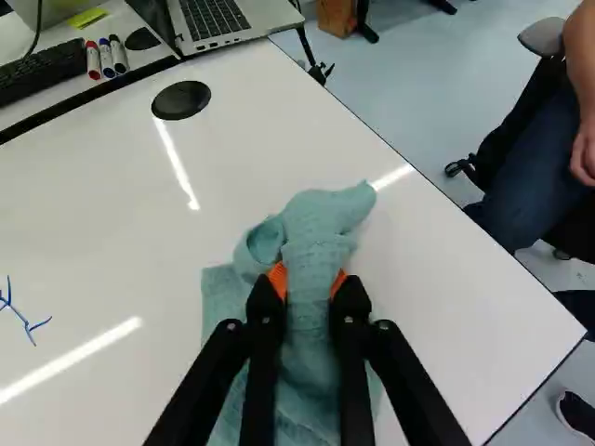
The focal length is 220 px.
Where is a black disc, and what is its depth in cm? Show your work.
Pixel: (181, 98)
Endpoints: (153, 114), (207, 87)
Size in the image = √((207 − 153)² + (114 − 87)²) = 60 px
Real size ≈ 8.9 cm
Depth = focal length × real size / size in the image = 220 × 8.9 / 60 = 32.6 cm
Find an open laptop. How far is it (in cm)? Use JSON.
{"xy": [212, 22], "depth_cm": 39.3}
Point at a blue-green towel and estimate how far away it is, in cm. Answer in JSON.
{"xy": [321, 228], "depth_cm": 15.5}
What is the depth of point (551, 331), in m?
0.181
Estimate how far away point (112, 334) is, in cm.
19.6
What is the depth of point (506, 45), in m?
1.673
